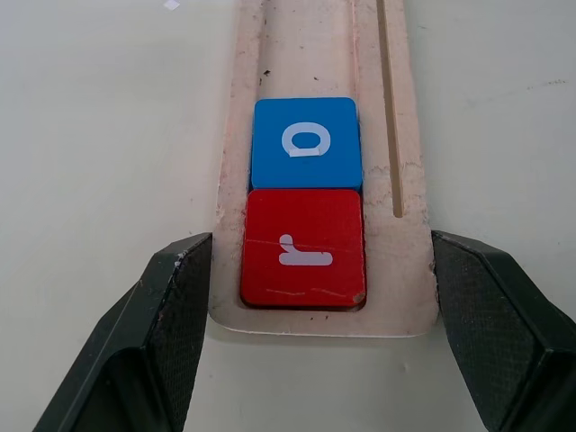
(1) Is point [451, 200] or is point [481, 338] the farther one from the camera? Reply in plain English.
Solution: From the camera's viewpoint, the farther of point [451, 200] and point [481, 338] is point [451, 200].
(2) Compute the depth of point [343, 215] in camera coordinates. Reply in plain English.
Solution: Measured from the camera, point [343, 215] is 9.6 centimetres away.
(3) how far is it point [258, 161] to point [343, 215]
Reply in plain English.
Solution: A string stretched from point [258, 161] to point [343, 215] would measure 2.9 centimetres.
